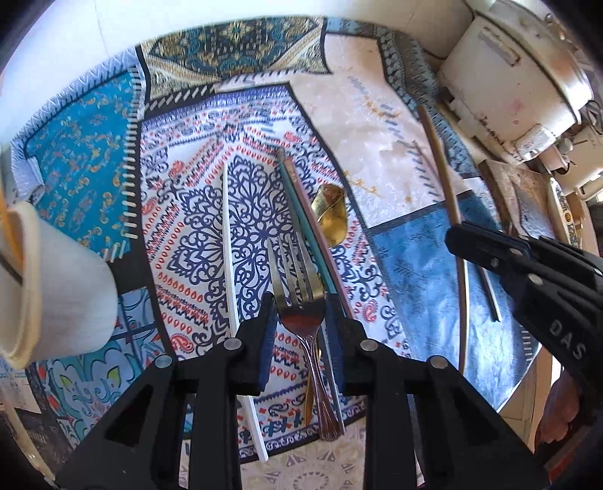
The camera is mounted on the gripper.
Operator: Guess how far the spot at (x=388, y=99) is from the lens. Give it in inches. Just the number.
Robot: 10.1
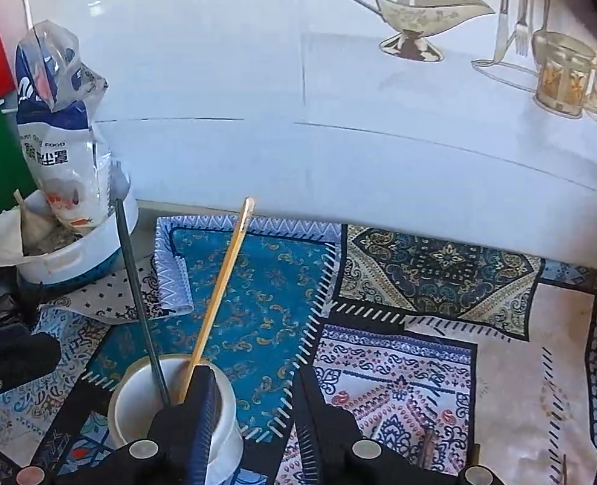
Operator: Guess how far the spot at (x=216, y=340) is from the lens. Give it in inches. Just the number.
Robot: 14.7
